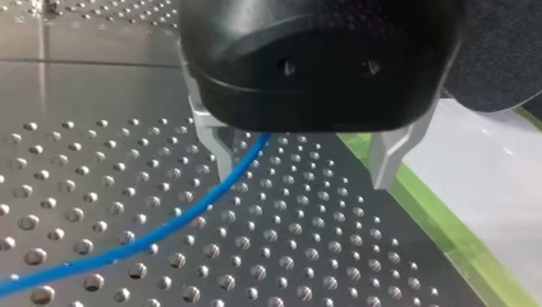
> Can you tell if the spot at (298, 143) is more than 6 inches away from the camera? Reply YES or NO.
YES
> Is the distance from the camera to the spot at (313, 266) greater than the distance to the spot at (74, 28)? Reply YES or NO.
NO
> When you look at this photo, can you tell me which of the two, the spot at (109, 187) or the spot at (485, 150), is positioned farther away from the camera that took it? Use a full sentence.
Of the pair the spot at (109, 187) and the spot at (485, 150), the one farther out is the spot at (485, 150).
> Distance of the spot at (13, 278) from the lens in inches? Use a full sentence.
In this image, the depth of the spot at (13, 278) is roughly 6.6 inches.
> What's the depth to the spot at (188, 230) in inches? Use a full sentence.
The distance from the camera to the spot at (188, 230) is 8.6 inches.
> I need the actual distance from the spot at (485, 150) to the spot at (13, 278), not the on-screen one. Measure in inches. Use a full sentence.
The direct distance between the spot at (485, 150) and the spot at (13, 278) works out to 17.9 inches.
